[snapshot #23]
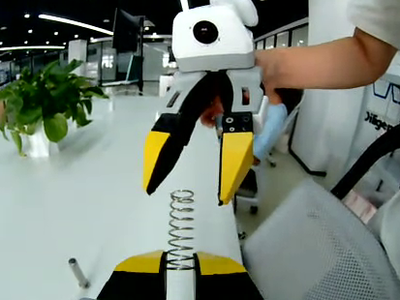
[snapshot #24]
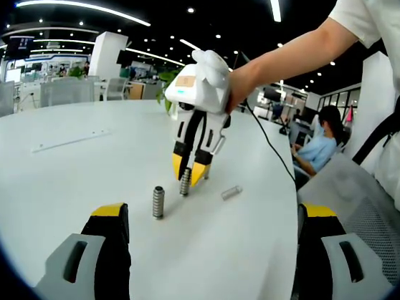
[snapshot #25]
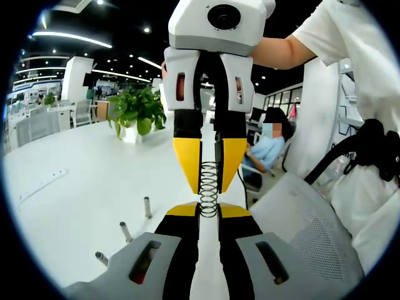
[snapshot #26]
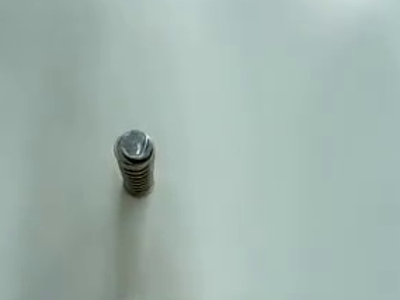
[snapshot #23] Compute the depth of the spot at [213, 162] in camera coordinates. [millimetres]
approx. 619 mm
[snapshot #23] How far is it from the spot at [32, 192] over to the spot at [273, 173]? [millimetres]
approx. 2441 mm
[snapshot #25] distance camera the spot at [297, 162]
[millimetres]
approx. 2321 mm
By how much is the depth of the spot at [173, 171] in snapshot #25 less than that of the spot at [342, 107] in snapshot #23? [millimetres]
1458 mm
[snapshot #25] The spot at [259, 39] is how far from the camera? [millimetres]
approx. 77 mm
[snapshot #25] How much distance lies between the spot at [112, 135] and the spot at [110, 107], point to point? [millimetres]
approx. 4052 mm
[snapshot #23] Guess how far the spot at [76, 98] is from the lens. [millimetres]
approx. 516 mm
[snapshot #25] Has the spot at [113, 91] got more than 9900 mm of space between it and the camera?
no
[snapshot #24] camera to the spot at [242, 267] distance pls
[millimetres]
approx. 152 mm
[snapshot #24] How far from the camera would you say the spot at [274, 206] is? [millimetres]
approx. 285 mm
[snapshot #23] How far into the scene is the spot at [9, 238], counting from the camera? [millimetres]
approx. 222 mm
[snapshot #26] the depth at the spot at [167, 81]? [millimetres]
approx. 189 mm
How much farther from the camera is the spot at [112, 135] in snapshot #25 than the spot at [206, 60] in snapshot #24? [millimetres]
518 mm
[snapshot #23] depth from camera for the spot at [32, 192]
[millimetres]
approx. 357 mm
